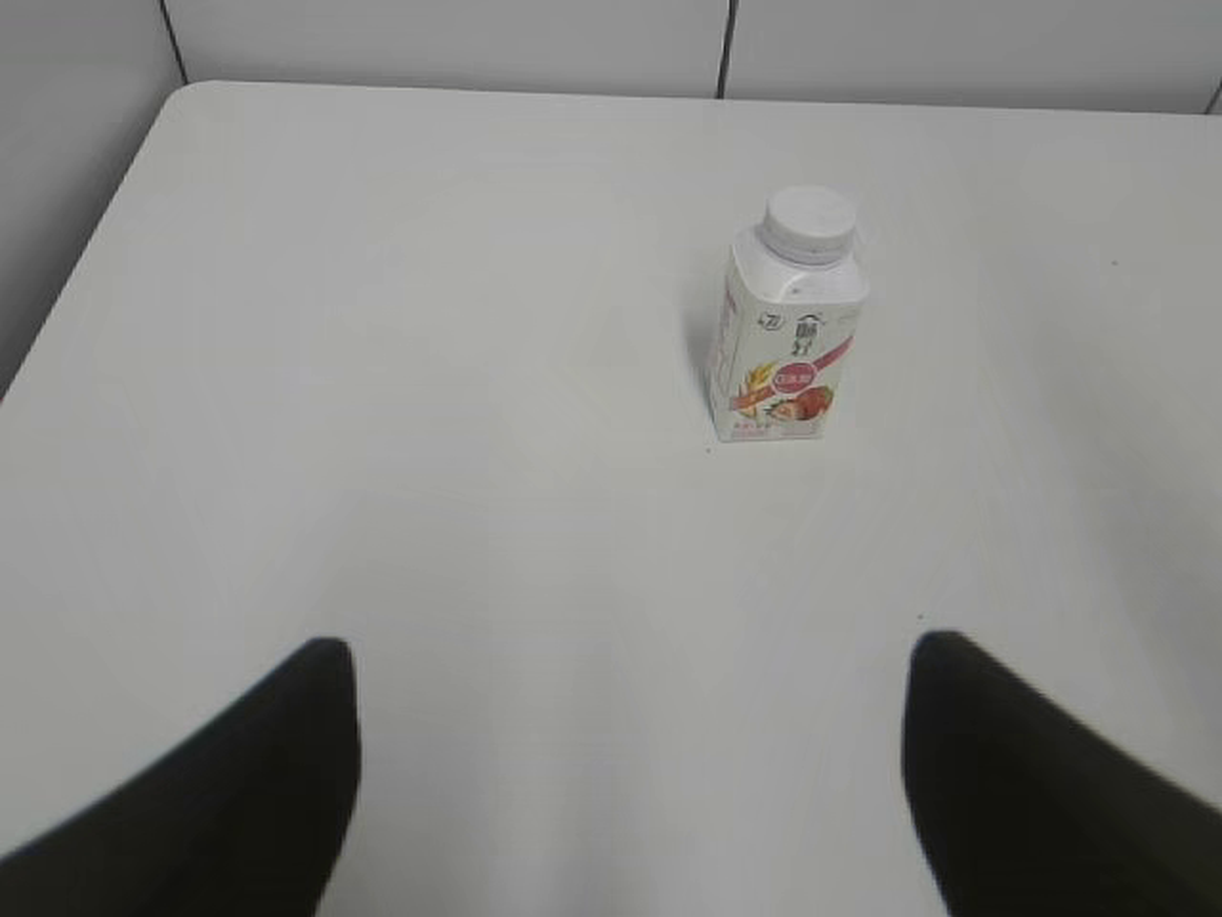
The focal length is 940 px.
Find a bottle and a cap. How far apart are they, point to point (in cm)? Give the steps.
Bottle: at (795, 281), depth ≈ 35.9 cm
Cap: at (808, 228), depth ≈ 34.8 cm
Difference across the image ≈ 1.8 cm
Depth difference = 35.9 - 34.8 = 1.1 cm
Distance = √(difference across the image² + depth difference²) = √(1.8² + 1.1²) = 2.1 cm
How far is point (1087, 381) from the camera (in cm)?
48.8
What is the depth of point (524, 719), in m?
0.34
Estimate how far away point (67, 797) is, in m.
0.31
